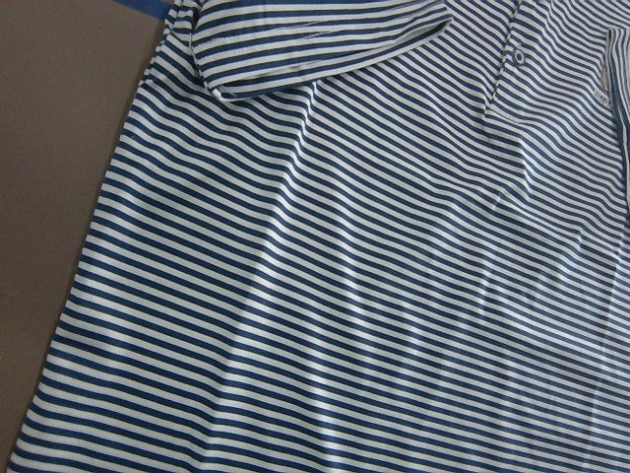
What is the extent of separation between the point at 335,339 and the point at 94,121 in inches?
6.59

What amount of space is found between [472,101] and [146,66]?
0.666 feet

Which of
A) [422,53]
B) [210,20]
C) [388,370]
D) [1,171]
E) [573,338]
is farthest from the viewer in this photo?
[573,338]

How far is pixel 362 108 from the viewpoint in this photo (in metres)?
0.273

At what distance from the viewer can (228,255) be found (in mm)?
238

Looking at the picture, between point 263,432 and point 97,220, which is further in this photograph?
point 263,432

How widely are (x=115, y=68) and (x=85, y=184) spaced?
60 millimetres

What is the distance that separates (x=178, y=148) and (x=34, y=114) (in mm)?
65

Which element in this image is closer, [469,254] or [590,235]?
[469,254]

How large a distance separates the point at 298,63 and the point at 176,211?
0.104 m

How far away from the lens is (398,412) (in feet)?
0.881

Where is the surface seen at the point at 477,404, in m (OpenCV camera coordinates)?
(0.102, 0.104, 0.289)

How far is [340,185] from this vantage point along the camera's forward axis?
263 mm

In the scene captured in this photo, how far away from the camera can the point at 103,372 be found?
213 mm

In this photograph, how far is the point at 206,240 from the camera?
0.770 feet

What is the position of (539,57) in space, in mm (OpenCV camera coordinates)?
(160, -130, 326)

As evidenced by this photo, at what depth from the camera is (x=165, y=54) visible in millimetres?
228

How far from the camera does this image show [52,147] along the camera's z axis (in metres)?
0.213

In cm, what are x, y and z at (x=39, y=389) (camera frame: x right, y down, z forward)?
(-12.3, 6.7, 20.3)

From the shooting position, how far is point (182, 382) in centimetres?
22.6

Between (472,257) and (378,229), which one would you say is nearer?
(378,229)

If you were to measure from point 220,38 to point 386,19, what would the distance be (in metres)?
0.109

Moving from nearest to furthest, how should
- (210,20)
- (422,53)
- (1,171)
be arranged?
(1,171) → (210,20) → (422,53)
